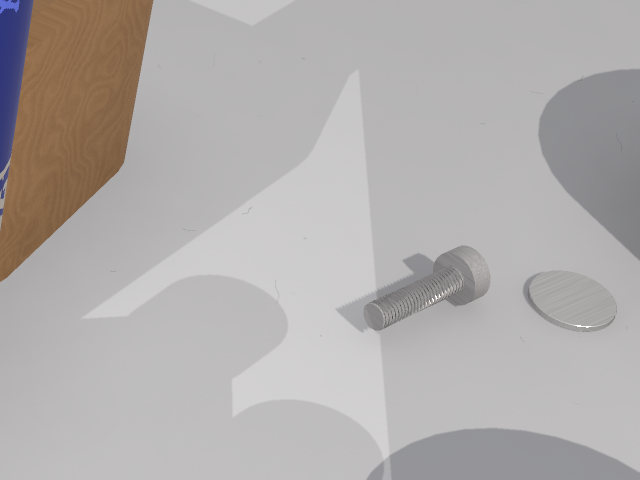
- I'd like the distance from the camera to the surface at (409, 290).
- 23.0in
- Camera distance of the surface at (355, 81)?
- 27.0in
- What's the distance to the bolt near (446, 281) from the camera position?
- 23.3in
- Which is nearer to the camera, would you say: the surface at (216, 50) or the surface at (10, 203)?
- the surface at (10, 203)
